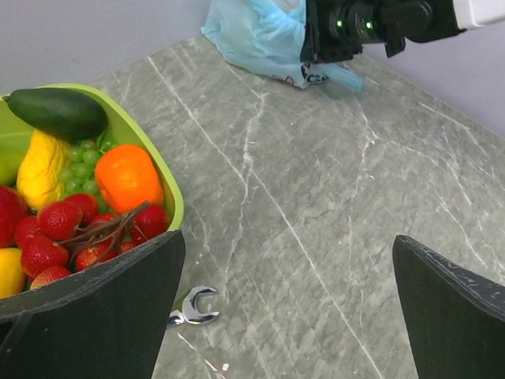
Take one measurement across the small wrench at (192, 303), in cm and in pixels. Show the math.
Actual size ≈ 3.7 cm
Endpoints: (191, 290), (194, 324)
Size in pixels = √((194 − 191)² + (324 − 290)²) = 34 px
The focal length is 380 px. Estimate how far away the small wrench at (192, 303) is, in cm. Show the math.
Depth = focal length × actual size / size in pixels = 380 × 3.7 / 34 = 41.4 cm
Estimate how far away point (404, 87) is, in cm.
71.6
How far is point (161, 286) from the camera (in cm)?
12.9
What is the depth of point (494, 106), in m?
0.70
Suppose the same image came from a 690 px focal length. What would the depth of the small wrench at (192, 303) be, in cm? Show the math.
Depth = focal length × actual size / size in pixels = 690 × 3.7 / 34 = 75.1 cm
